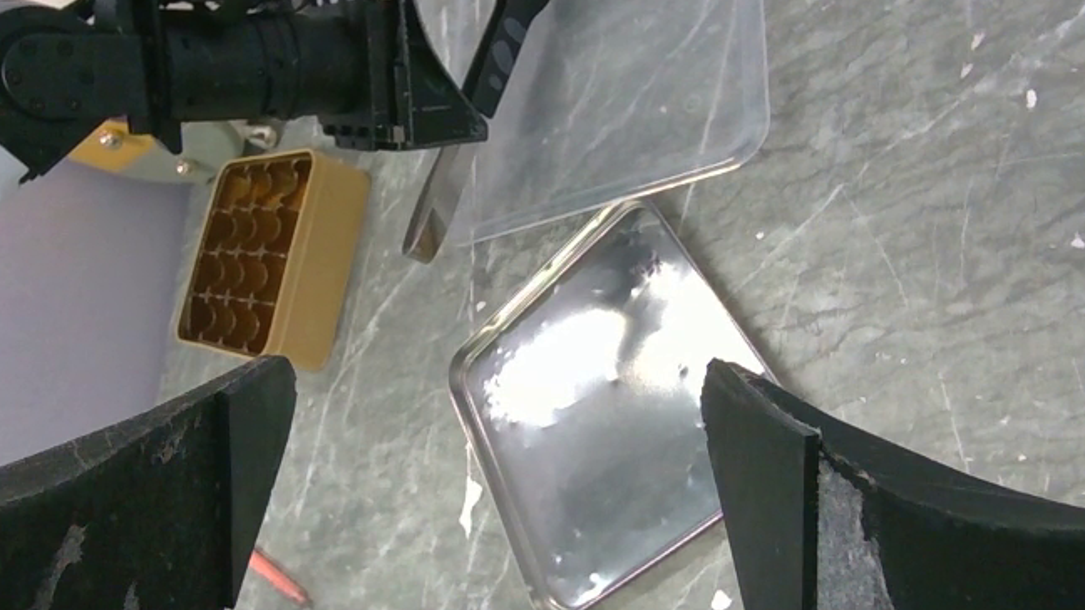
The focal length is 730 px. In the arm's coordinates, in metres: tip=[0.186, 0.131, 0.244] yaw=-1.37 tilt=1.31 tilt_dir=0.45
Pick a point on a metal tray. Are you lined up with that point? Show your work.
Metal tray: at (576, 372)
Going straight down, the gripper lands at: (880, 466)
Gap right in the image ≈ -0.161 m
Gap up in the image ≈ 0.065 m
Image right, in the arm's axes = (cos(yaw), sin(yaw)) = (cos(-1.37), sin(-1.37)) = (0.199, -0.980)
Image up, in the arm's axes = (-sin(yaw), cos(yaw)) = (0.980, 0.199)
Move = gap right * image right + gap up * image up = -0.161 * (0.199, -0.980) + 0.065 * (0.980, 0.199) = (0.032, 0.171) m
Goal = tip + move = (0.186, 0.131) + (0.032, 0.171) = (0.218, 0.302) m
Distance to move = sqrt(0.032^2 + 0.171^2) = 0.174 m
Lined up (within 0.02 m)? 0.174 >= 0.02, so no
